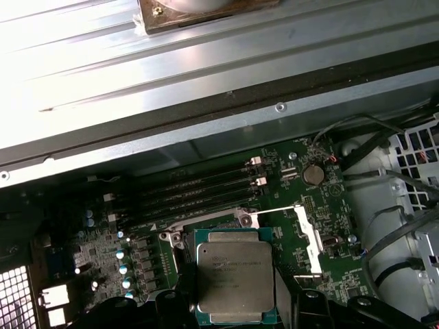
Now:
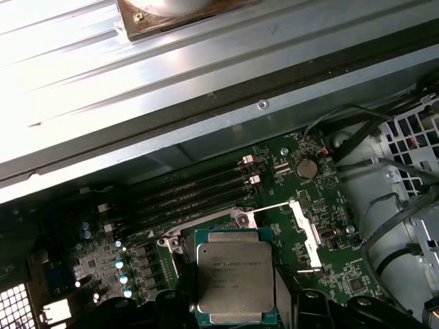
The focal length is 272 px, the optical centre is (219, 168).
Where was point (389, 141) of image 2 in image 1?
[398, 154]
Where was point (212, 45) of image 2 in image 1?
[229, 44]
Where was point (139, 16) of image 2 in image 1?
[158, 10]
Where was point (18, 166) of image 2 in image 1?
[34, 149]
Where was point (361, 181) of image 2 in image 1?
[367, 191]
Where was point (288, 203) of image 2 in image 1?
[293, 208]
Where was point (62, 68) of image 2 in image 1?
[77, 56]
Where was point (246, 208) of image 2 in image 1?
[250, 209]
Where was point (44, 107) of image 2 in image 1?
[57, 93]
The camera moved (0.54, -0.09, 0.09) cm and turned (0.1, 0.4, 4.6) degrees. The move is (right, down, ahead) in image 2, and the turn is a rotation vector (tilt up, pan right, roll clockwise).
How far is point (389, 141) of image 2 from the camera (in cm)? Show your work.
Match in image 1: (398, 154)
Lens distortion: small
Corrected for the turn = (398, 154) rotated by (-0.1, -0.4, -4.6) degrees = (394, 140)
Shift in x = 394 - 389 = 5 px, too small to triangulate
Depth by eye: about 27.7 cm
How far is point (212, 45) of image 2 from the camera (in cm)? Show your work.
Match in image 1: (229, 44)
Lens distortion: small
Corrected for the turn = (229, 44) rotated by (-0.1, -0.4, -4.6) degrees = (217, 44)
Shift in x = 217 - 212 = 5 px, too small to triangulate
Depth by eye: about 30.6 cm
